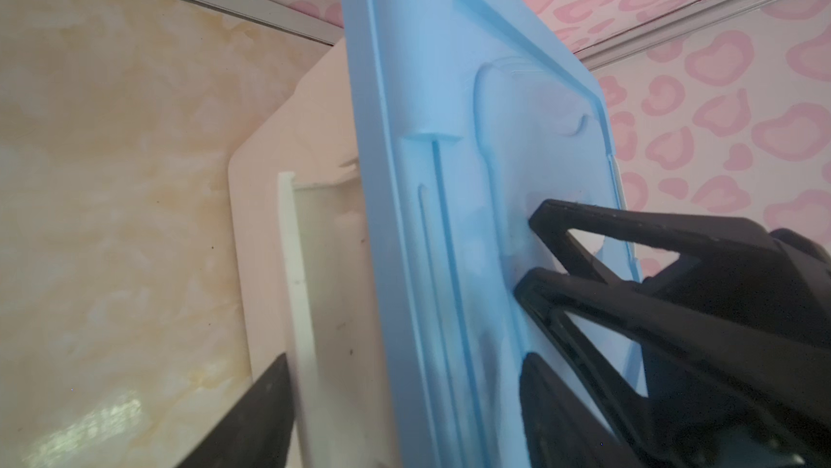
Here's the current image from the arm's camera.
Prompt: Do we move right or left to line up with the blue lid?
Response: right

Prompt: need the TCP aimed at the blue lid, camera frame up or down?
Response: up

Prompt: Project the fingertip-to-blue lid vector onto the approach axis: how long is it?
Response: roughly 52 mm

